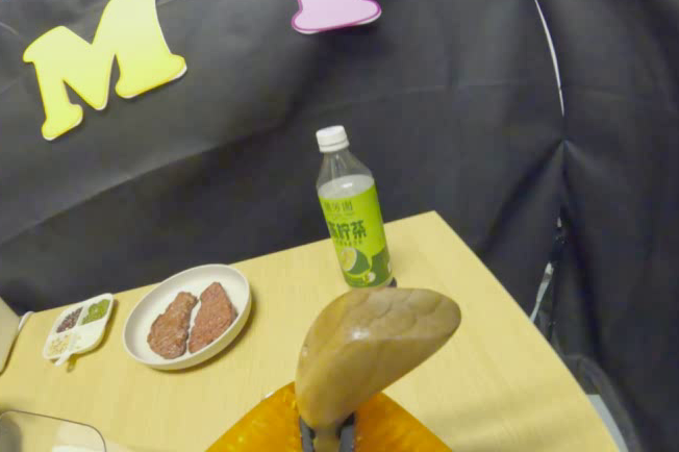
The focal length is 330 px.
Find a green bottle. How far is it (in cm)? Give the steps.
Location: (348, 198)
Edge pixels: (323, 212), (377, 201)
Size in the image = √((377 - 323)² + (212 - 201)²) = 55 px
Actual size ≈ 5.6 cm
Distance = focal length · actual size / size in the image = 330 · 5.6 / 55 = 33.6 cm
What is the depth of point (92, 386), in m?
0.36
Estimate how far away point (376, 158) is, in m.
0.61
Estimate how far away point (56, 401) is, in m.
0.34
